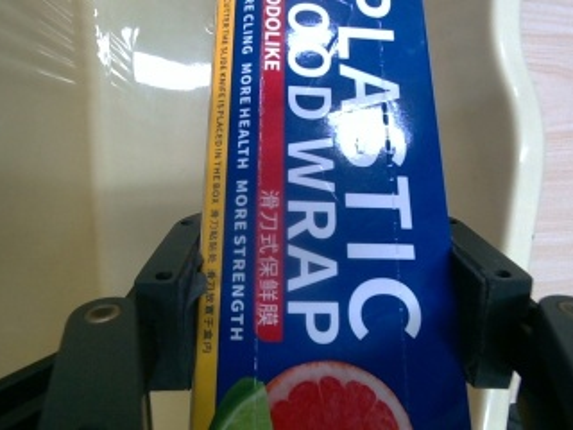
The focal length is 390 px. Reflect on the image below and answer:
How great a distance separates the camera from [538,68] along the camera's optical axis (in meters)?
0.272

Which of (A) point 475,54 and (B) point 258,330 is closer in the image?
(B) point 258,330

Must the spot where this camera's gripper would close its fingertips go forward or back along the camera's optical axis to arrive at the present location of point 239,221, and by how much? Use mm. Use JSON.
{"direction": "back", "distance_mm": 29}

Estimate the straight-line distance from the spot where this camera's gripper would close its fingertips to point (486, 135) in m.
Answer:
0.062

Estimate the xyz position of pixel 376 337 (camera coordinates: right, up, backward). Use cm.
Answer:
(1.8, -2.5, -8.0)

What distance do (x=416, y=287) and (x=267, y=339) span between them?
33 mm

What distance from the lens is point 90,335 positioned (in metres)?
0.061

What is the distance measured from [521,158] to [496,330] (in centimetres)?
5.2

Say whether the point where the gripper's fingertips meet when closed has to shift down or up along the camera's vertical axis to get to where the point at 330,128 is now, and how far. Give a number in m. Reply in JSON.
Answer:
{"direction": "up", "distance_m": 0.028}

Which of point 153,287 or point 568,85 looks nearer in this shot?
point 153,287

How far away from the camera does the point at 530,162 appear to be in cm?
10.4

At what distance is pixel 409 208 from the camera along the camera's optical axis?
88mm

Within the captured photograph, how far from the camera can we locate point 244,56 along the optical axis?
0.096 m

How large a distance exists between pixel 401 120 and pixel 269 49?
0.037m

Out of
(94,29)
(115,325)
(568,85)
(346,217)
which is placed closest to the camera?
(115,325)

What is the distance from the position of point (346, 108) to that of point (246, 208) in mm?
35

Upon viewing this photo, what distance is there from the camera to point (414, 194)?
0.089 meters

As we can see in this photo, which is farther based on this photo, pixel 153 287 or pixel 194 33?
pixel 194 33

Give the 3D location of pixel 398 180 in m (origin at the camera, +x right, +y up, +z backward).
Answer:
(0.026, 0.008, -0.090)

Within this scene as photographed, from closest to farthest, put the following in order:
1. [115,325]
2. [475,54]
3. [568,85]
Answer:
[115,325], [475,54], [568,85]

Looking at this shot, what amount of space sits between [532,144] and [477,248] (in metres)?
0.040

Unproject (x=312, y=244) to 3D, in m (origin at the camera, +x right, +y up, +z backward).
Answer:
(0.006, -0.006, -0.084)

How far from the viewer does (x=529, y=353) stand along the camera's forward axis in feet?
0.234

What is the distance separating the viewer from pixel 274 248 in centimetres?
8.4

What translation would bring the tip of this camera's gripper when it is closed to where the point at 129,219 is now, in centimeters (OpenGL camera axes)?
(-10.0, 0.5, -11.4)

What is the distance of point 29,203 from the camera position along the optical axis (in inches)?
5.76

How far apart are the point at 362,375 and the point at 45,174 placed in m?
0.151
